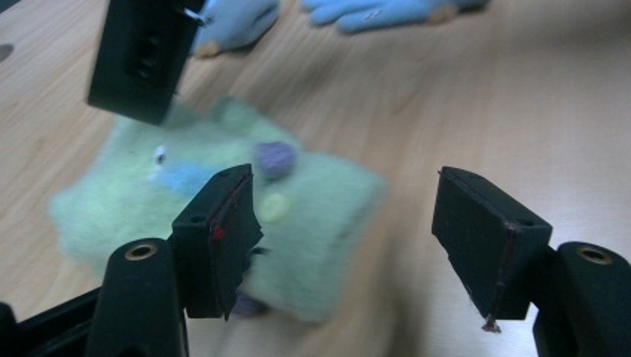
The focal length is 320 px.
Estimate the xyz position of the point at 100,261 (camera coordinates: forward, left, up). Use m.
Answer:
(0.102, 0.069, -0.026)

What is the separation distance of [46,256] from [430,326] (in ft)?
0.602

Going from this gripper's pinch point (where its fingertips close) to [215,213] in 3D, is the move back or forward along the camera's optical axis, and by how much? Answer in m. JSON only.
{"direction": "back", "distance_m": 0.041}

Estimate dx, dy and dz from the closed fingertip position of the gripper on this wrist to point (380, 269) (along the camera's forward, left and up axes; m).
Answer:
(0.018, -0.017, -0.030)

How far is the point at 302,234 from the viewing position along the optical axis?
0.381ft

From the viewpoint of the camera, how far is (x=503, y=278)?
0.071 metres

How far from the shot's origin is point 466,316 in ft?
0.383

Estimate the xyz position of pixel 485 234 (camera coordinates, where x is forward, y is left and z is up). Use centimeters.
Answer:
(7.6, -4.0, -1.3)

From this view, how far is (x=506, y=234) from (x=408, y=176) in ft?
0.284

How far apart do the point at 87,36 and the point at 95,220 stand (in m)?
0.278

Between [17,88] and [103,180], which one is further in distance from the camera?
[17,88]

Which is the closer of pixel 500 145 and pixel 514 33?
pixel 500 145

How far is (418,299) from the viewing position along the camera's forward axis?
0.123m

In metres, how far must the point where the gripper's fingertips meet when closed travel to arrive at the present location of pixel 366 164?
0.053

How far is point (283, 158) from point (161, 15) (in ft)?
0.196

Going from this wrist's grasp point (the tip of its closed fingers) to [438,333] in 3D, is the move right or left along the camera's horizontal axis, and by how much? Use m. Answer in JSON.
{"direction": "right", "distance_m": 0.034}

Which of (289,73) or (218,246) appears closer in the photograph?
(218,246)

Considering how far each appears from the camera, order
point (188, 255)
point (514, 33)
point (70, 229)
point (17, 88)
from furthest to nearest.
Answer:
point (17, 88) → point (514, 33) → point (70, 229) → point (188, 255)

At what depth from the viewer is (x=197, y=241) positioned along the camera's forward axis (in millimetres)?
68

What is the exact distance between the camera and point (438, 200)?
3.87 inches

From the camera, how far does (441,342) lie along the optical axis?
0.114 meters

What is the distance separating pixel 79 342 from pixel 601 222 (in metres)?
0.173

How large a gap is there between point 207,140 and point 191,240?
0.069 meters

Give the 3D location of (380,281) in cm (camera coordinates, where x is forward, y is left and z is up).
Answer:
(12.8, -2.6, -4.1)

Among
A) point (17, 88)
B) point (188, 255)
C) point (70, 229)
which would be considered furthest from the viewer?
point (17, 88)

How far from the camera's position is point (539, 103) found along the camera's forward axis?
0.167 metres

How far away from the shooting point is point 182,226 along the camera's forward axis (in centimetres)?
6.7
